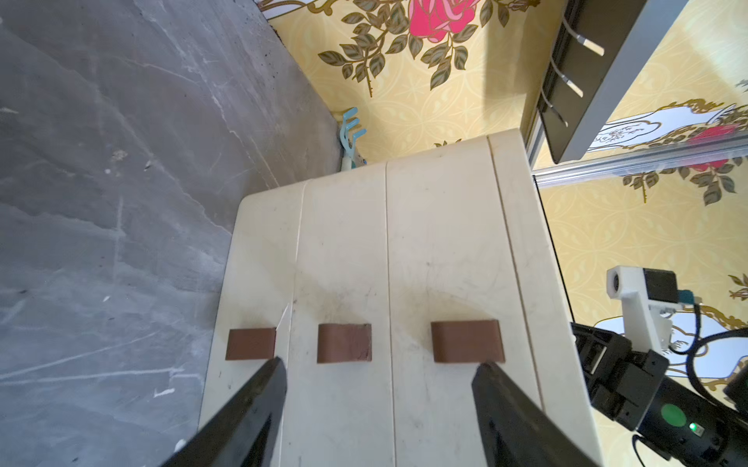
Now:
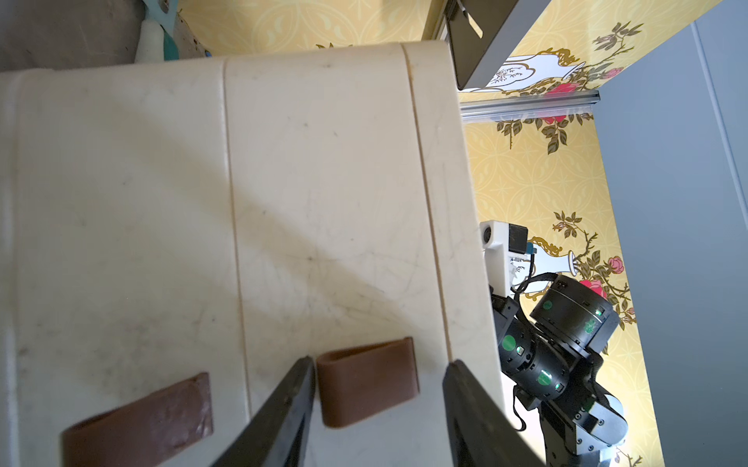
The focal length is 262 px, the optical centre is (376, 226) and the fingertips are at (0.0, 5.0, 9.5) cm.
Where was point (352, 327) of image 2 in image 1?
[454, 308]
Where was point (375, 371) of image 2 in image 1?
[470, 334]
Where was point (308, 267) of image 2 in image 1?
[427, 268]
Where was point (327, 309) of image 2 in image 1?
[438, 295]
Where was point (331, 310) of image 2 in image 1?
[440, 296]
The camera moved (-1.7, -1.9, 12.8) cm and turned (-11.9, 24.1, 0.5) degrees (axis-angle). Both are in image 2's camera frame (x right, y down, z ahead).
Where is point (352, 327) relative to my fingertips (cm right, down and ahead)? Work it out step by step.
Match in image 1: (454, 308)
Lens distortion: small
Corrected for the turn = (454, 308) rotated by (11.9, -24.1, -0.5) degrees = (341, 249)
Shift in y = 249 - 327 = -78 px
Pixels from centre = 249 - 226 = 23 px
Depth = (focal length * move down - pixels from centre * move ahead) / shift = (262 * (-1.9) - 23 * 12.8) / (-78) = (-497.8 - 294.4) / (-78) = -792.2 / (-78) = 10.2 cm
Right of the camera: about -0.9 cm
Down from the camera: about 3.7 cm
From the fingertips = (right, down, depth) - fingertips = (-0.9, 3.7, 10.2) - (0.0, 5.0, 9.5) = (-0.9, -1.3, 0.7) cm
Between the fingers? maybe
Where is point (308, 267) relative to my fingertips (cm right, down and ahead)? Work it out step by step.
Match in image 1: (427, 268)
Lens distortion: small, but non-square pixels can throw off triangulation
Depth by eye: about 9.9 cm
Right of the camera: about -2.6 cm
Down from the camera: about 1.4 cm
From the fingertips = (right, down, depth) - fingertips = (-2.6, 1.4, 9.9) - (0.0, 5.0, 9.5) = (-2.6, -3.6, 0.4) cm
Between the fingers? no
